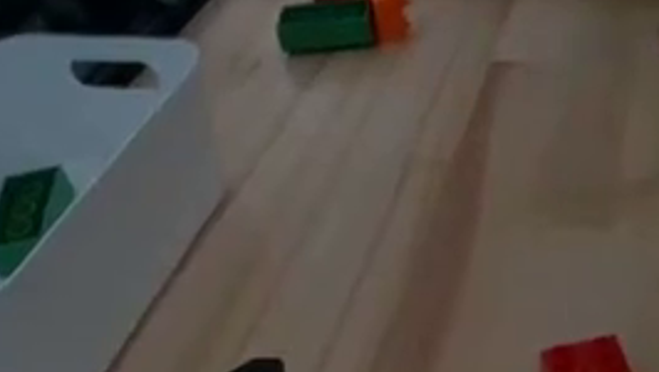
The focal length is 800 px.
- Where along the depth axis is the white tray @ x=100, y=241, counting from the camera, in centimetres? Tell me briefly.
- Estimated at 36 centimeters.
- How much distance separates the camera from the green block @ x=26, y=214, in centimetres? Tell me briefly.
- Estimated at 44 centimeters.
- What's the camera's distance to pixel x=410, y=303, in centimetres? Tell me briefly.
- Looks like 37 centimeters.
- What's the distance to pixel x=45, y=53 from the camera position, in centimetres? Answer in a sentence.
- It's roughly 48 centimeters from the lens.
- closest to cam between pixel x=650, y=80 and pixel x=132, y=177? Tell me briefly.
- Pixel x=132, y=177, by the look of it.
